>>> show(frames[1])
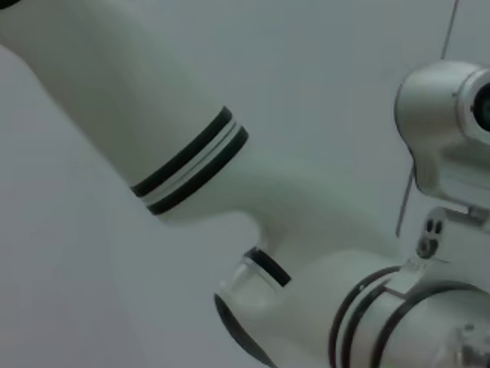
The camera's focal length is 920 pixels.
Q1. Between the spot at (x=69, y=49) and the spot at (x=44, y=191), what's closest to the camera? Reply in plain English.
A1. Pretty sure it's the spot at (x=69, y=49).

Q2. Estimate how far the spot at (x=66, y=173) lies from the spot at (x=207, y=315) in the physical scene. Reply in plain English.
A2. About 6.5in, straight-line.

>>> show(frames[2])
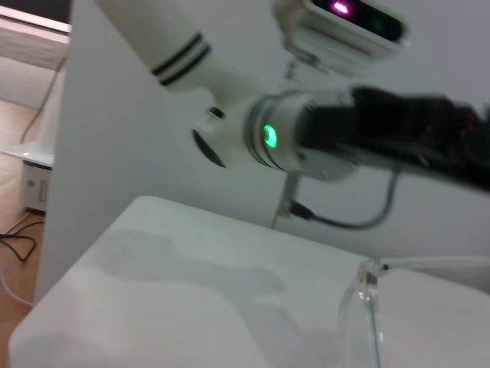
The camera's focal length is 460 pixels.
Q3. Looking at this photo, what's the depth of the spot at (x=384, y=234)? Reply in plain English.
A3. Maybe 30.2in.

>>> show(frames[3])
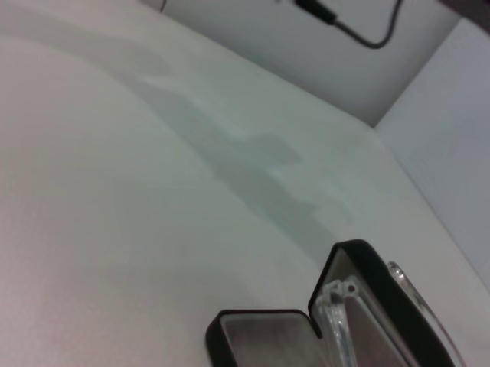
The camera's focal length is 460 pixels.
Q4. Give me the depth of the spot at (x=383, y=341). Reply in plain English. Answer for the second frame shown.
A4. Estimated at 21.1in.

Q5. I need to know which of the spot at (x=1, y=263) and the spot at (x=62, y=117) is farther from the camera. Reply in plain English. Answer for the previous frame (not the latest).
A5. The spot at (x=1, y=263) is farther.

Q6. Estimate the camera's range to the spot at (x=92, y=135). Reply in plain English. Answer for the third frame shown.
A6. Close to 13.2in.

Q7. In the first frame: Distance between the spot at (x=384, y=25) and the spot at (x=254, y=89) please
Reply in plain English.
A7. Just about 4.5in.

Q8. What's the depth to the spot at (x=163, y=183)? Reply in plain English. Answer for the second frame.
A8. The spot at (x=163, y=183) sits about 30.9in away.

